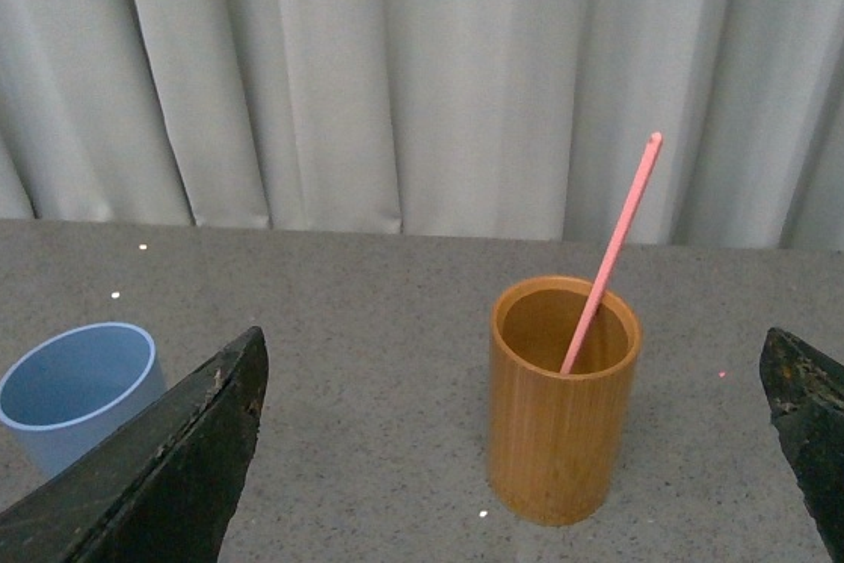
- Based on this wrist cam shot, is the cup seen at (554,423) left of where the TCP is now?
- no
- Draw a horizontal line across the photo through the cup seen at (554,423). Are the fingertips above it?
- yes
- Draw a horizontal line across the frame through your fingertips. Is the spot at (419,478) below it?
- yes
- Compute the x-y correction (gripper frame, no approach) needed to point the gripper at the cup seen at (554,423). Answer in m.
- right: 0.044 m / down: 0.184 m
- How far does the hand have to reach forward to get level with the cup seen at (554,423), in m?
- 0.139 m
